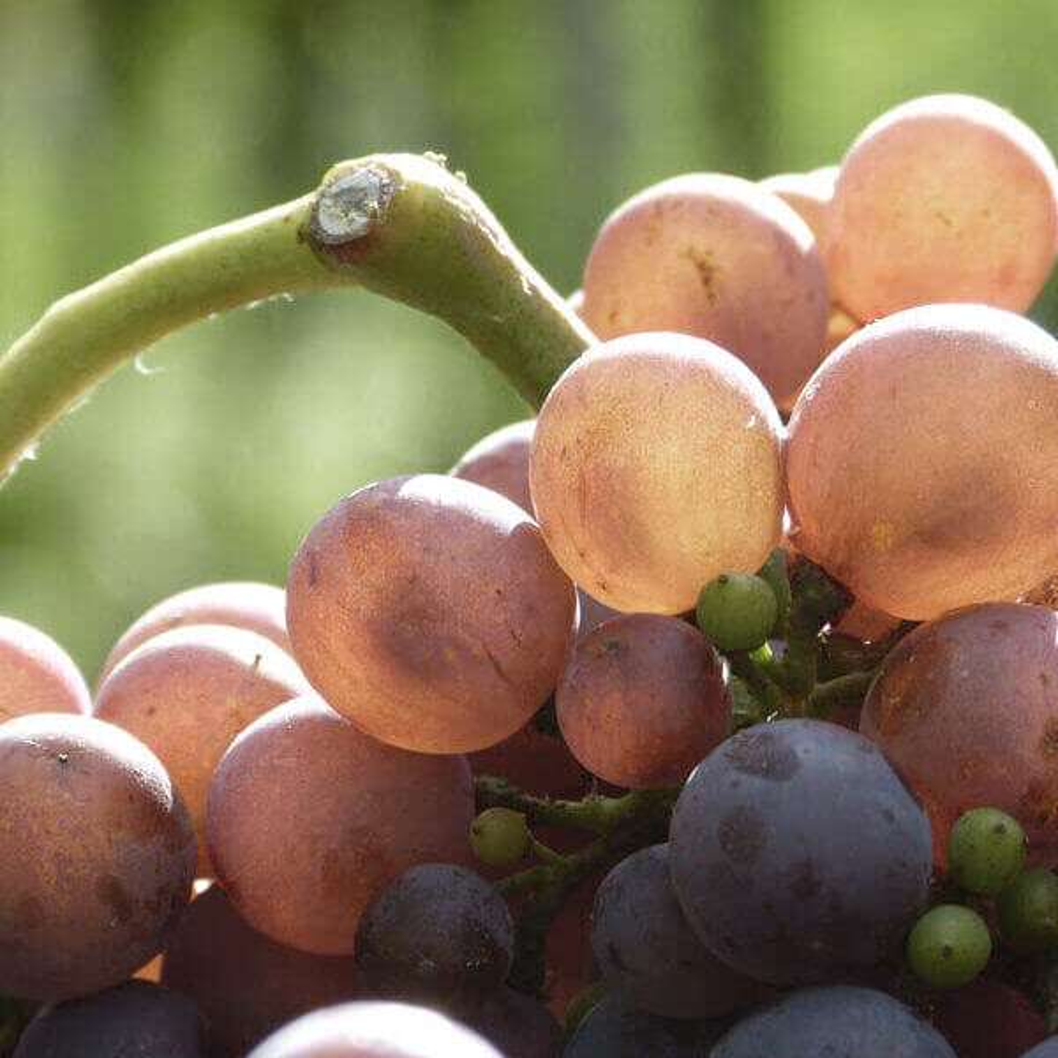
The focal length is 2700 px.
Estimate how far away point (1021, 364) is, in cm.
14.8
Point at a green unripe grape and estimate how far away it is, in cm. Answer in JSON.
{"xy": [949, 946], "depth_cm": 13.4}
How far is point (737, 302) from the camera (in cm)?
18.2
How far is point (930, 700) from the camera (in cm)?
14.6
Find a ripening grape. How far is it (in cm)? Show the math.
Pixel: (429, 612)
Opposite edges: (309, 535), (549, 693)
Size in pixels = sqrt((549 - 309)^2 + (693 - 535)^2) = 287 px
Real size: about 1.6 cm
Distance from the camera = focal length * real size / size in pixels = 2700 * 1.6 / 287 = 15.1 cm
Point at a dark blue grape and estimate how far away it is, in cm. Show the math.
Pixel: (797, 854)
Opposite edges: (727, 741), (871, 967)
Size in pixels = sqrt((871 - 727)^2 + (967 - 741)^2) = 268 px
Real size: about 1.3 cm
Distance from the camera = focal length * real size / size in pixels = 2700 * 1.3 / 268 = 13.1 cm
